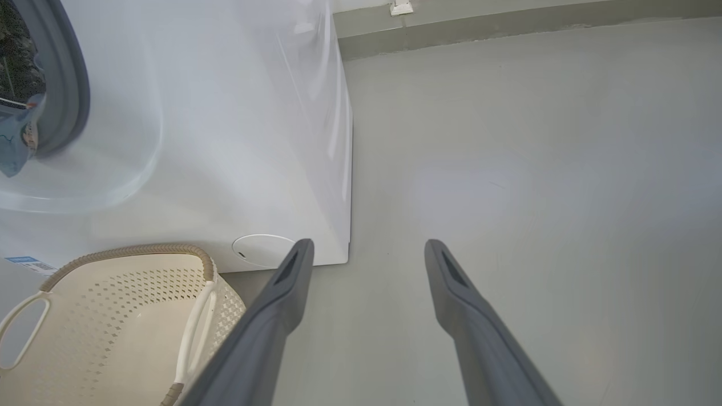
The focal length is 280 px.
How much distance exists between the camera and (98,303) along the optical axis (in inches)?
16.29

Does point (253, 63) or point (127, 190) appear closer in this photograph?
point (253, 63)

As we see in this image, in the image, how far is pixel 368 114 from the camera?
0.697 metres

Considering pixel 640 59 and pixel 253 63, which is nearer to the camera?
pixel 253 63

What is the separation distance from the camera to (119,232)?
35.7cm

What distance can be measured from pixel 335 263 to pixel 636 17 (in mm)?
1169

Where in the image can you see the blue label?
(26, 260)

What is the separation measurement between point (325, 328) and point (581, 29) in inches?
43.13

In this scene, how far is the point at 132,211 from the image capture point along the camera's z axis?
32.2cm

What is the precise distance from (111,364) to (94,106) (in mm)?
407

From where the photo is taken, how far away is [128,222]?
0.339m

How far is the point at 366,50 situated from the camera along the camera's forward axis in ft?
2.830

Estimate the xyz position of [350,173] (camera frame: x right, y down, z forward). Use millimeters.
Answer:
(-19, -57, 549)

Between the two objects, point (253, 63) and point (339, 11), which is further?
point (339, 11)

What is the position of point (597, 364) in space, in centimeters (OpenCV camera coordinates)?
(27.2, 18.6, 30.8)

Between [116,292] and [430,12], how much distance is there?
1.040 m

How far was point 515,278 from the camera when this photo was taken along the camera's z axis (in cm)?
38.9

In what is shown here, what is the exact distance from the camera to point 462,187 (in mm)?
507
